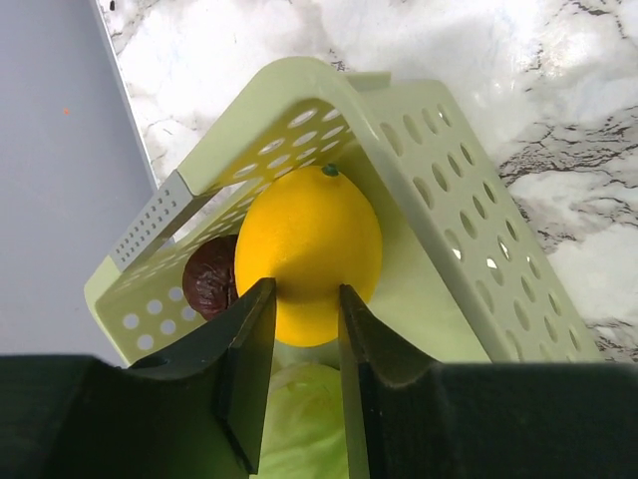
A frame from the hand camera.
I need to know which of the yellow fruit at [311, 232] and the green cabbage at [304, 433] is closer to the gripper fingertips.
the yellow fruit
